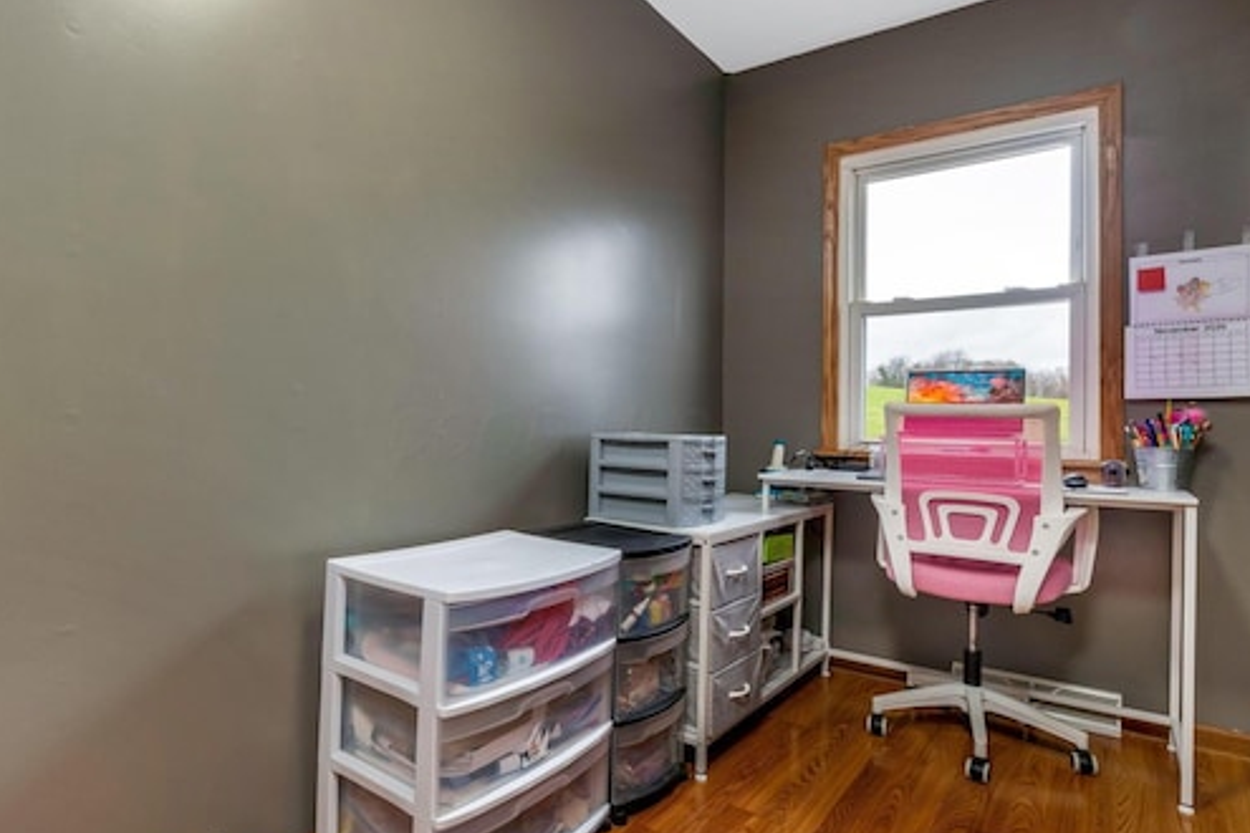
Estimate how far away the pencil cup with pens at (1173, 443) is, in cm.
216.2
